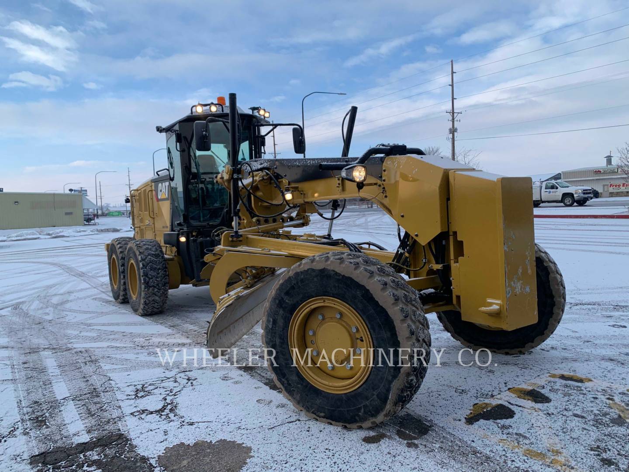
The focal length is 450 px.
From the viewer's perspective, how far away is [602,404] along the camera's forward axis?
333cm

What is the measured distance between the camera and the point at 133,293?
23.9 ft

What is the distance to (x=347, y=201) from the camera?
194 inches

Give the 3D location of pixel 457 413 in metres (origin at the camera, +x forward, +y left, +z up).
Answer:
(3.32, -1.06, -1.31)

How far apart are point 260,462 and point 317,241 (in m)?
2.80

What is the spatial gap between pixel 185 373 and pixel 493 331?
9.94ft

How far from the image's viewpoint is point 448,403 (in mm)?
3482

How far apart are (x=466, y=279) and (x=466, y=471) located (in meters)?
1.26

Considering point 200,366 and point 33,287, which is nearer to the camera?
point 200,366

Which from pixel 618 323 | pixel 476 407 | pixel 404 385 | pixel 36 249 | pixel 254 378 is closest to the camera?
pixel 404 385

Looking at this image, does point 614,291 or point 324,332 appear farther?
point 614,291

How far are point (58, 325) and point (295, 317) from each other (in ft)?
15.9

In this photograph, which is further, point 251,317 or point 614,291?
point 614,291

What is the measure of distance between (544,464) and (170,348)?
3.97 metres

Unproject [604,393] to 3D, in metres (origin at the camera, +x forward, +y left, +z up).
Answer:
(3.49, -2.25, -1.22)

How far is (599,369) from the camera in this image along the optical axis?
3943mm

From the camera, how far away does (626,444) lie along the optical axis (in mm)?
2795

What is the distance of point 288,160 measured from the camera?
4707 mm

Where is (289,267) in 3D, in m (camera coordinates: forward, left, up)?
(4.22, 0.23, -0.29)

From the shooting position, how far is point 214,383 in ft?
13.4

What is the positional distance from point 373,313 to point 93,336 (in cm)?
449

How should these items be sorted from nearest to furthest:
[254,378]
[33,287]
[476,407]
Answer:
[476,407] → [254,378] → [33,287]

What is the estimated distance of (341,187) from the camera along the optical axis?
4156mm
